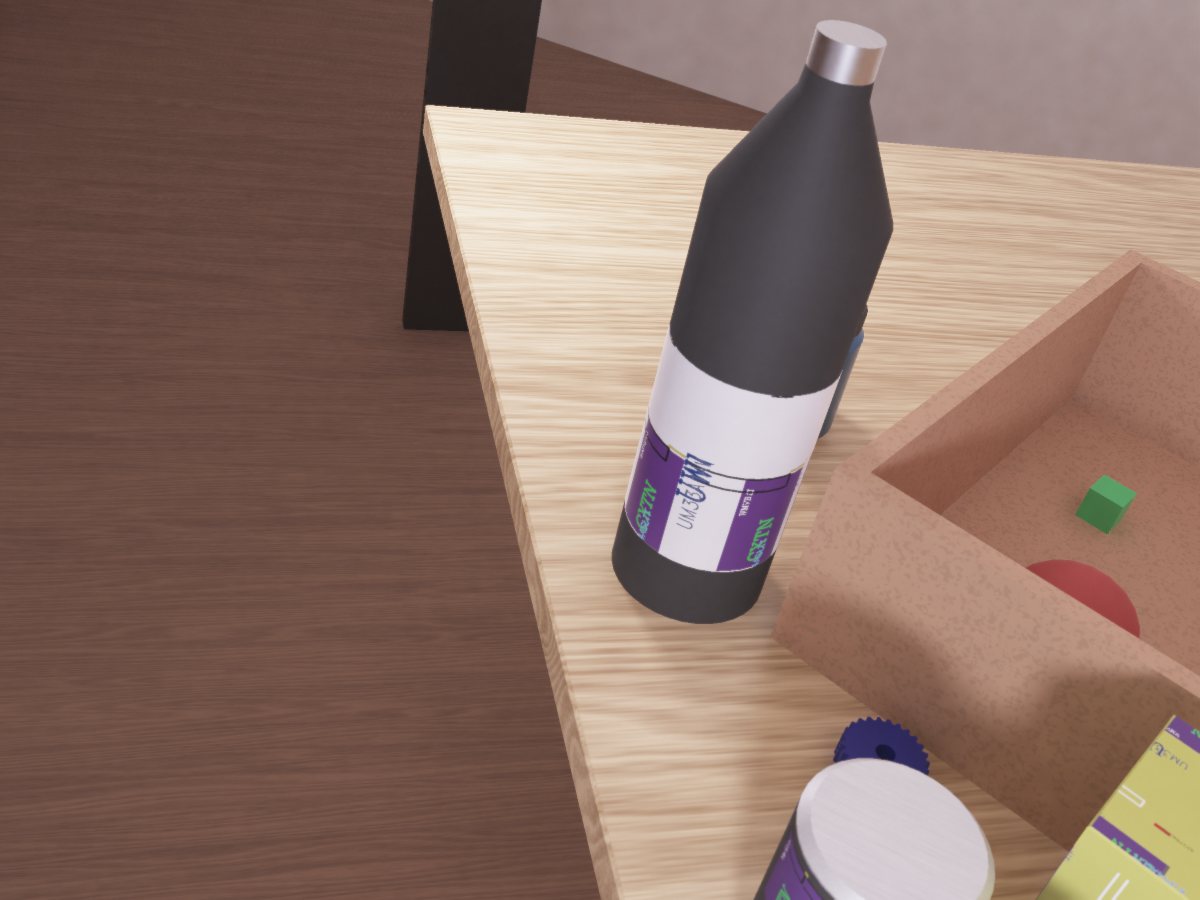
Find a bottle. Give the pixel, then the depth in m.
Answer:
(758, 339), 0.557 m

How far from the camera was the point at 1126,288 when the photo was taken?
0.858m

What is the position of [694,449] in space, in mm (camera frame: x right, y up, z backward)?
(46, 0, -603)

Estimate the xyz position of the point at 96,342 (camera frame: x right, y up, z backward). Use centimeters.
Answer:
(-94.5, 20.2, -231.4)

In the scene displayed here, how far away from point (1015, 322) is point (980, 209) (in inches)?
8.16

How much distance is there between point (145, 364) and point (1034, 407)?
1.853 m

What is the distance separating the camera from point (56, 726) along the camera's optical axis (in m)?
1.650

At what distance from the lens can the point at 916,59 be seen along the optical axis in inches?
139.74

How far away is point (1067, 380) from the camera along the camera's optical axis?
0.871m

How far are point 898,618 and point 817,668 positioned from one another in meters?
0.067

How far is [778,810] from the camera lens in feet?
1.910

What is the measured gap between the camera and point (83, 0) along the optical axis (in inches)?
139.40

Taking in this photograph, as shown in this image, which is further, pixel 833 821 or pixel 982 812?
pixel 982 812

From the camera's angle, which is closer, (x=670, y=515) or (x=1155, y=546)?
(x=670, y=515)

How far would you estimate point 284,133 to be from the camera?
311.7 centimetres

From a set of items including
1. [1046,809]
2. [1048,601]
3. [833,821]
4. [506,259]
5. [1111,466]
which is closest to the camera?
[833,821]

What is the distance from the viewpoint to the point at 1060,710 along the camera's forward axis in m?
0.566

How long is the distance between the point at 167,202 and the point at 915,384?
2.262 m
